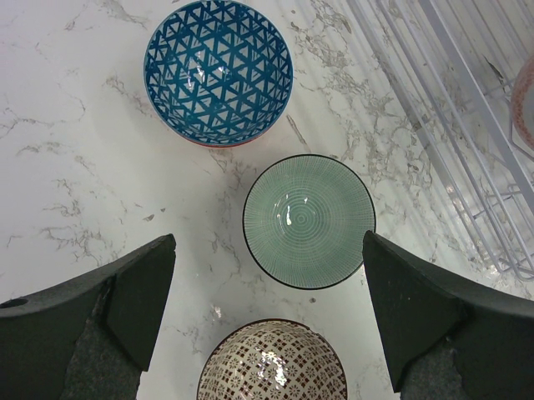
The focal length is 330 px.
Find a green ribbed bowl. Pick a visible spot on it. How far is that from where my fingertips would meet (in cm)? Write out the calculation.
Where the fingertips would meet: at (268, 242), depth ≈ 14.9 cm
Green ribbed bowl: at (309, 214), depth ≈ 31.7 cm
Ahead = object depth − fingertip depth = 31.7 − 14.9 = 16.8 cm
Right of the fingertips ≈ 3.8 cm
Down from the fingertips ≈ -0.6 cm
Straight-line distance = √(ahead² + right² + down²) = √(16.8² + 3.8² + (-0.6)²) = 17.2 cm
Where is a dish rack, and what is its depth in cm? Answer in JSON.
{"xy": [455, 87], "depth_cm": 36.6}
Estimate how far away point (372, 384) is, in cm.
31.6
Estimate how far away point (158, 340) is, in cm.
30.2
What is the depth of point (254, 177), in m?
0.329
